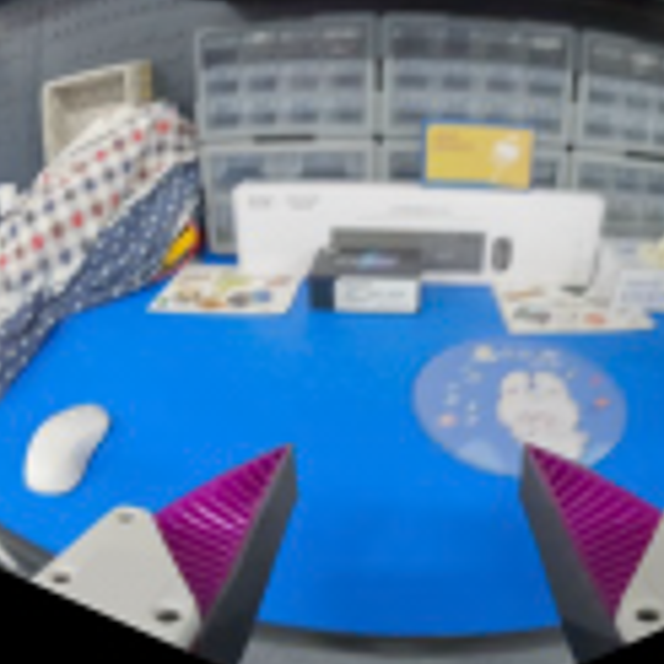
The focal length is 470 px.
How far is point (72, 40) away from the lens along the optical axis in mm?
774

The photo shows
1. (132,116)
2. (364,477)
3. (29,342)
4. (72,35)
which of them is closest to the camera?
(364,477)

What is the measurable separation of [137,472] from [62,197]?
0.429m

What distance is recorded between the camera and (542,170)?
61.6cm

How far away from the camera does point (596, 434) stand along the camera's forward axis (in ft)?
1.244

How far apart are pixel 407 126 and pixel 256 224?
0.261 m

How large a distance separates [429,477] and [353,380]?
0.495 feet

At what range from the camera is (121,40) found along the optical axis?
30.08 inches

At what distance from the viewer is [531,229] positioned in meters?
0.604

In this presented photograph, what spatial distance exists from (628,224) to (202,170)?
2.281 feet

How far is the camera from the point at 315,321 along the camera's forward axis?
1.970 ft

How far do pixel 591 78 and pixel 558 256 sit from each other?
271mm

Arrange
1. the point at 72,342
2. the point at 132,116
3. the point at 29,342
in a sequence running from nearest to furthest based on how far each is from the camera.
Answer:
the point at 29,342 → the point at 72,342 → the point at 132,116

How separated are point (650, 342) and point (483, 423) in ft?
0.913

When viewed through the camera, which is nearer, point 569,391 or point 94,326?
point 569,391

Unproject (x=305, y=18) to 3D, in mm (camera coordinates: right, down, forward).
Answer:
(-53, -436, 562)

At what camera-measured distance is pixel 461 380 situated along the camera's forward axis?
1.549ft

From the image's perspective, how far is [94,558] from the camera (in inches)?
3.45

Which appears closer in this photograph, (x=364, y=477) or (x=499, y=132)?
(x=364, y=477)

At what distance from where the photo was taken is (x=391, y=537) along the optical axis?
326 mm

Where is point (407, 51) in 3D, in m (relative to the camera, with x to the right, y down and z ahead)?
(0.095, -0.384, 0.562)

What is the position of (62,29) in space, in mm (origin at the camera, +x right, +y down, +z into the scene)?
(-651, -636, 764)

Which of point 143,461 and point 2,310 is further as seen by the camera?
point 2,310
